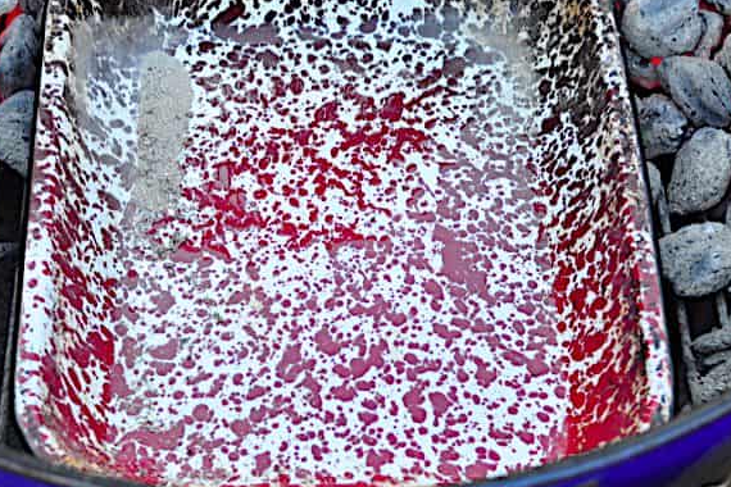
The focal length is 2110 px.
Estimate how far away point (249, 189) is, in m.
0.888
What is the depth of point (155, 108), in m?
0.909
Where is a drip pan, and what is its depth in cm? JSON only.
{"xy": [334, 208], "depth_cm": 88.1}
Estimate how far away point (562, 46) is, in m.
0.901
